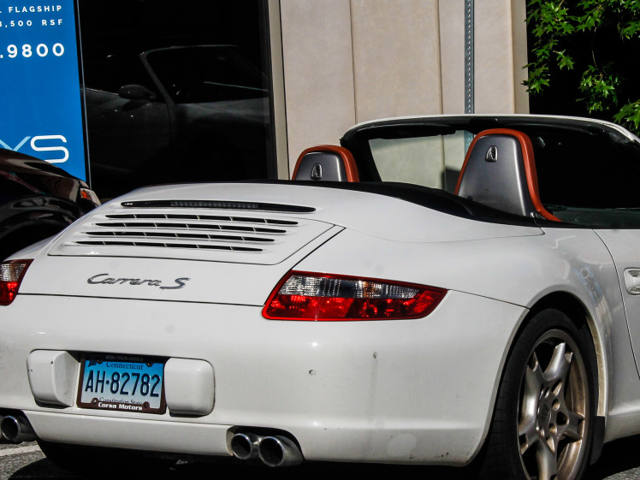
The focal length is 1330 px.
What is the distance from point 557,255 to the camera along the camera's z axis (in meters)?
4.60

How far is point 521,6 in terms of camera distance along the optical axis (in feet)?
37.3

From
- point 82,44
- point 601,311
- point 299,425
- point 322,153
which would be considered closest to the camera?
point 299,425

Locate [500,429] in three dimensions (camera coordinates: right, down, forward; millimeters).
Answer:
(581, 607, 4241)

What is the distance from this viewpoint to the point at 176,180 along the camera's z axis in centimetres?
1104

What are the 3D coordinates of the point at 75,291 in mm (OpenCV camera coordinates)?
(-793, 167, 4369)

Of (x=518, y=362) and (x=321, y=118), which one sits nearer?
(x=518, y=362)

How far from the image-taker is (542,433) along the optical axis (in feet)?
14.7

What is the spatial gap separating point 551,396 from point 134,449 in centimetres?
142

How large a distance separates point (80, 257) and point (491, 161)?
1.60m

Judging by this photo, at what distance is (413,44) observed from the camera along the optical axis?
11336 mm

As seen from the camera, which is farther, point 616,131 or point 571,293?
point 616,131

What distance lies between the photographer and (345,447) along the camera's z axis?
3.96 metres

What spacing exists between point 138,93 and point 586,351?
22.6 ft

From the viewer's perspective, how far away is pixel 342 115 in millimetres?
11360

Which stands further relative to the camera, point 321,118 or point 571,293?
point 321,118

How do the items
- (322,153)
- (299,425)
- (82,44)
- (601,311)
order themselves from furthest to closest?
(82,44) → (322,153) → (601,311) → (299,425)

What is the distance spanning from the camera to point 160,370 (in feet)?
13.5

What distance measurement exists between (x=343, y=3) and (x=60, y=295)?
23.8 feet

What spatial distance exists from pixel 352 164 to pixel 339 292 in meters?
1.72

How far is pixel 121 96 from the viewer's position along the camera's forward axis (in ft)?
35.7

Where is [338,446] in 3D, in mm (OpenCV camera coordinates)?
(55, 615, 3958)

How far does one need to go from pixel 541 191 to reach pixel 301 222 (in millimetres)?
1433
